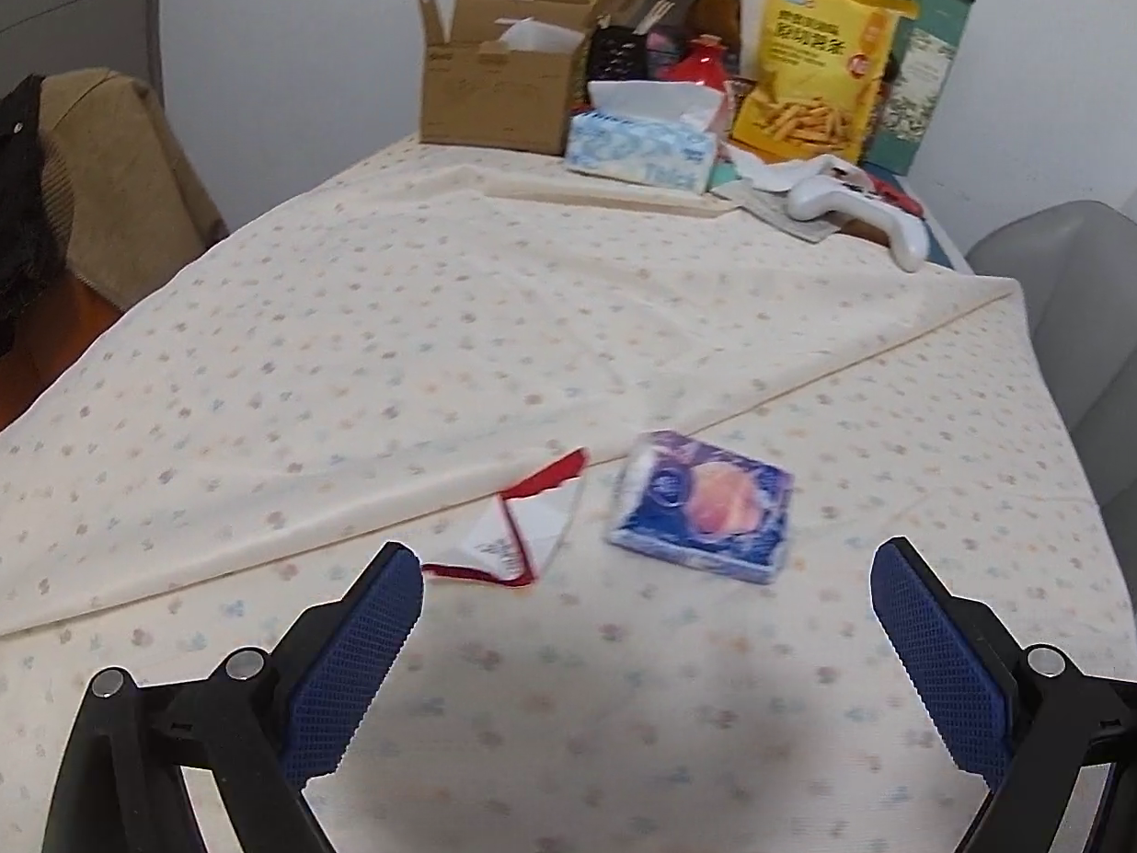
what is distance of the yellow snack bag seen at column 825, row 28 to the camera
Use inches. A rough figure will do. 25 inches from the camera.
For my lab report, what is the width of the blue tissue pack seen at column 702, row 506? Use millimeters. I'd say 76 millimeters.
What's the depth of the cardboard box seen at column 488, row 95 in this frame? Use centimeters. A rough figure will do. It's roughly 51 centimeters from the lens.
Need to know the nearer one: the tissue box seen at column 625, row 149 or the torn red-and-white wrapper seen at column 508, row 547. Closer: the torn red-and-white wrapper
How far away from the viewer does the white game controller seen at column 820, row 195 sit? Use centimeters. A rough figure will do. About 53 centimeters from the camera.
